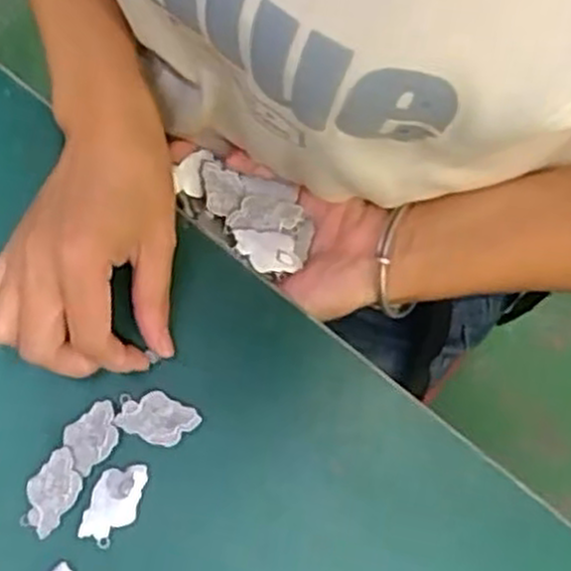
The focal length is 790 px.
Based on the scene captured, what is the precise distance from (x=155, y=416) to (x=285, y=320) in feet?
0.257

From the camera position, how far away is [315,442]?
1.243 feet

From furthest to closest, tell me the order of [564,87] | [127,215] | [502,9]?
1. [127,215]
2. [564,87]
3. [502,9]

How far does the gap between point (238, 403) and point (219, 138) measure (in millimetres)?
133

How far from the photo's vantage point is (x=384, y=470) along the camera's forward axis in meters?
0.377

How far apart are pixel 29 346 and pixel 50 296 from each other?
2.4cm

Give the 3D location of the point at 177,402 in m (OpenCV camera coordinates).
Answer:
(-0.050, 0.054, 0.369)

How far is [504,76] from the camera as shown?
22.8 cm

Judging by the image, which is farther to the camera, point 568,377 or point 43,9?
point 568,377

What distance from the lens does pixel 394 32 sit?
21.9 centimetres

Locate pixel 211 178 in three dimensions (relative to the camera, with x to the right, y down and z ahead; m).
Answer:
(-0.039, -0.056, 0.410)

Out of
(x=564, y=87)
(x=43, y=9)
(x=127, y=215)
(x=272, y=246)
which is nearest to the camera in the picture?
(x=564, y=87)

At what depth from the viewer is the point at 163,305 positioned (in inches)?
14.41

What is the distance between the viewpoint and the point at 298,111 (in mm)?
267

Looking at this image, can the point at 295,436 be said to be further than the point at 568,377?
No

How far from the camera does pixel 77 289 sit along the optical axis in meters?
0.329

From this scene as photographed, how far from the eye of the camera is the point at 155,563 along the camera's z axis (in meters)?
0.356

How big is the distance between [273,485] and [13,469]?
0.120 metres

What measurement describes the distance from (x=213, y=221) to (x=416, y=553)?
0.614 feet

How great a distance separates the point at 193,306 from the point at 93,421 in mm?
71

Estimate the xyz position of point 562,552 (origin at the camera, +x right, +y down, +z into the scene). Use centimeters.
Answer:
(12.3, 11.8, 36.2)

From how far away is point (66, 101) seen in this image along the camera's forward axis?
0.362m
